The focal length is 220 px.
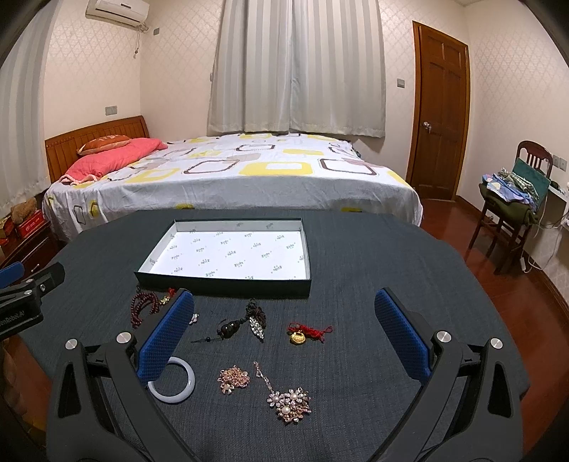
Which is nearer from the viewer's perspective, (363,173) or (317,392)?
(317,392)

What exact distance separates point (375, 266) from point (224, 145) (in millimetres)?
1329

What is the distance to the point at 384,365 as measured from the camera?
0.23 m

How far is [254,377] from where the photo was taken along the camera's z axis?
22.5cm

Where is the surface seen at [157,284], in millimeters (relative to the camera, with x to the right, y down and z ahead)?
(-233, 101, 344)

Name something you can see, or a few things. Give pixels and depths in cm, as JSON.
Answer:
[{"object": "dark tabletop", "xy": [373, 256], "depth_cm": 44.2}, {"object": "shallow box", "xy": [227, 284], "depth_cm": 33.7}]

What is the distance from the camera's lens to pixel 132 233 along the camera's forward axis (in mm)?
537

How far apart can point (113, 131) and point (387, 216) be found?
2.25 meters

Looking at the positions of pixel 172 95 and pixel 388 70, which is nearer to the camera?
pixel 388 70

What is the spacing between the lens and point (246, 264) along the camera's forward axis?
41.9 centimetres

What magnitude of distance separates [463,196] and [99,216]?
3300mm

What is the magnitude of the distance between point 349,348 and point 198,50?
2.49 meters

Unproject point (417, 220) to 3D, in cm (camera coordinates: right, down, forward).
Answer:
(48.5, -3.2, 69.3)

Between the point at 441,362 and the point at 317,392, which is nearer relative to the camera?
the point at 441,362

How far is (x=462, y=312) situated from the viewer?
0.28 meters

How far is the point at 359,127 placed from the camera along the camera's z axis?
70.12 inches

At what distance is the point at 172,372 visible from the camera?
21.5 cm

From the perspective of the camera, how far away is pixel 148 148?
4.576 feet
